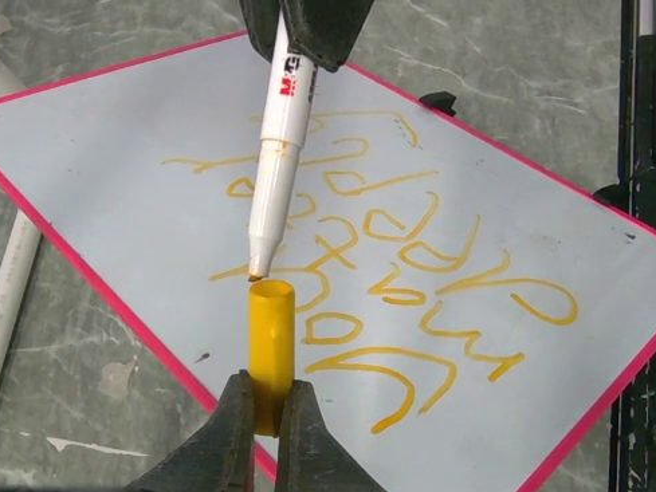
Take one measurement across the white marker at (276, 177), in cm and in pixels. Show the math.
Physical span ≈ 4.8 cm
Endpoints: (260, 278), (296, 54)
Apparent span = √((296 - 260)² + (278 - 54)²) = 227 px
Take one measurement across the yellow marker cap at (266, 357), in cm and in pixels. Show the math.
Physical span ≈ 1.0 cm
Endpoints: (250, 357), (294, 357)
Apparent span = 294 - 250 = 44 px
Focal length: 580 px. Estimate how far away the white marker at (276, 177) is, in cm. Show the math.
Depth = focal length × physical span / apparent span = 580 × 4.8 / 227 = 12.3 cm
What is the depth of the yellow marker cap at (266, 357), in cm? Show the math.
Depth = focal length × physical span / apparent span = 580 × 1.0 / 44 = 13.2 cm
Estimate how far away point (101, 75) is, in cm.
44.1
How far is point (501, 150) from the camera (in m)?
0.419
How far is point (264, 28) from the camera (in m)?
0.126
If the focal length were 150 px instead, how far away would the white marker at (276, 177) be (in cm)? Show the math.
Depth = focal length × physical span / apparent span = 150 × 4.8 / 227 = 3.2 cm
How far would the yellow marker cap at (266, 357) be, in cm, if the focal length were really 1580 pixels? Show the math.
Depth = focal length × physical span / apparent span = 1580 × 1.0 / 44 = 35.9 cm
